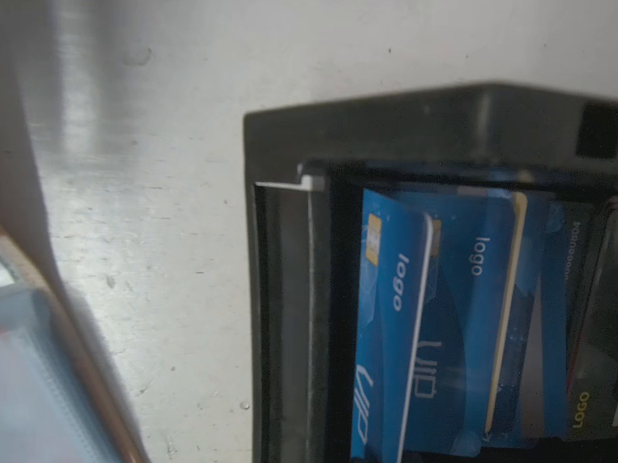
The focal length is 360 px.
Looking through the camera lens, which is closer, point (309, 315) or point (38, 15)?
point (309, 315)

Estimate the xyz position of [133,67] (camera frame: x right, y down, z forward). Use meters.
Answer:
(-0.051, -0.045, 0.121)

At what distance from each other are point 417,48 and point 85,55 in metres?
0.102

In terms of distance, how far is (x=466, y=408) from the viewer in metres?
0.119

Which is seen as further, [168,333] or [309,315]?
[168,333]

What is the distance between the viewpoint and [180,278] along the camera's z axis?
0.427 ft

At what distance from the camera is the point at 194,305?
0.432 ft

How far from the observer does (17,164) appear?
12.3 centimetres

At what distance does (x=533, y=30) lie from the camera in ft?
0.412

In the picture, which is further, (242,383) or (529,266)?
(242,383)

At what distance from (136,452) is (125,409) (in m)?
0.017

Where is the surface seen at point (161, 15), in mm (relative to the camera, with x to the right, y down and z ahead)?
(-42, -58, 119)

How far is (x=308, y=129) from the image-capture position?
0.081m

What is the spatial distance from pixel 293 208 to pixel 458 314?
68 mm

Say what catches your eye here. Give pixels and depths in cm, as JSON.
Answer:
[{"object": "black bin", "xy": [433, 108], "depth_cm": 5.5}, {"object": "blue credit card", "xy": [387, 329], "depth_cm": 7.5}]

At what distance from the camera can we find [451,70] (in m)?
0.126

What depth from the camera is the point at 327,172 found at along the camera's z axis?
0.084 m

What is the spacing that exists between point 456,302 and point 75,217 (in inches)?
5.00
